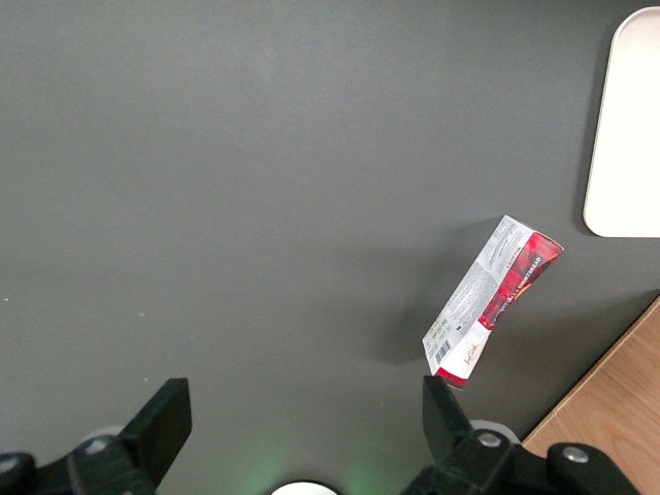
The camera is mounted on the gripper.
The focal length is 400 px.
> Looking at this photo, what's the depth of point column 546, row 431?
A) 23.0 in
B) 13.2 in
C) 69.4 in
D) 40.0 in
A
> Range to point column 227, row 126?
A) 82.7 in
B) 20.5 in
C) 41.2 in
B
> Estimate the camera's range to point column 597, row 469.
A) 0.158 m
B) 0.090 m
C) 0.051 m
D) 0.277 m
B
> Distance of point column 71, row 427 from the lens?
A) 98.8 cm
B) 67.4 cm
B
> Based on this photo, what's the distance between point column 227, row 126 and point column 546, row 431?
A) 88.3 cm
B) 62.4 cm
B
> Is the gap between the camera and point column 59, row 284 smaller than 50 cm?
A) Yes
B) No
B
